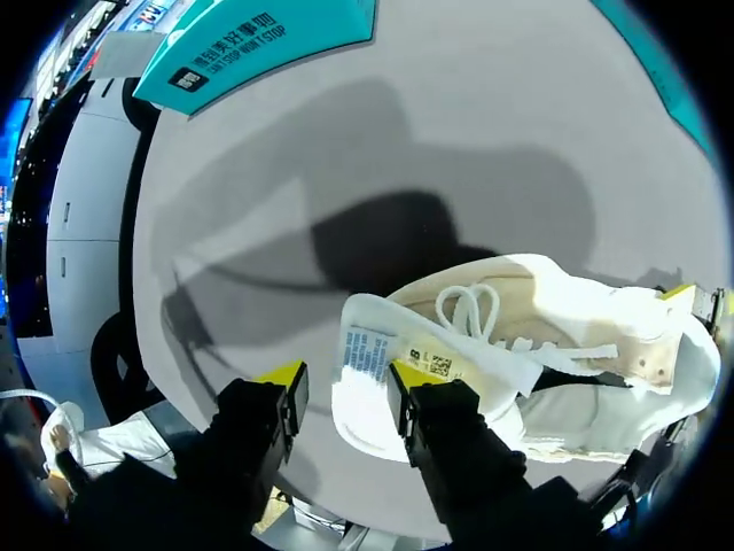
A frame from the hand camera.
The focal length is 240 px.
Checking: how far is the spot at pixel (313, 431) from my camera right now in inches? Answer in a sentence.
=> Seen from the camera, the spot at pixel (313, 431) lies at a depth of 9 in.
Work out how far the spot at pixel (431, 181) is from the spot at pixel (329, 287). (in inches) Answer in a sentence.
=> In the real scene, the spot at pixel (431, 181) and the spot at pixel (329, 287) are separated by 5 in, point to point.
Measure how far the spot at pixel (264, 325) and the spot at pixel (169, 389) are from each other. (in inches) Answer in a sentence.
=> Taking depth into account, the spot at pixel (264, 325) and the spot at pixel (169, 389) are 16 in apart.
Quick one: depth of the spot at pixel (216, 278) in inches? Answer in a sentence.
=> The camera is separated from the spot at pixel (216, 278) by 10 in.
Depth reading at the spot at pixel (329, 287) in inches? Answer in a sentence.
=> Along the camera's viewing axis, the spot at pixel (329, 287) is 8 in out.
